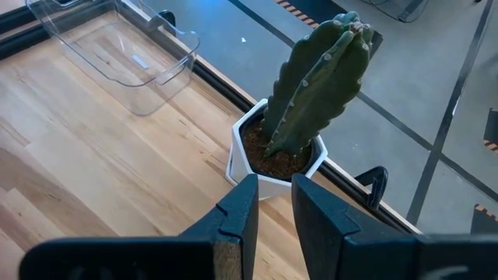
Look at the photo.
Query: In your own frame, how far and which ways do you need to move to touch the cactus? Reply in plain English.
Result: That's 0.04 m to the right, 0.02 m up and 0.12 m forward.
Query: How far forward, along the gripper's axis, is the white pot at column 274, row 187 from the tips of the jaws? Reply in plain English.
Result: 0.21 m or so.
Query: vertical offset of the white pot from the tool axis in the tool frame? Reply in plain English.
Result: Go 0.13 m down.
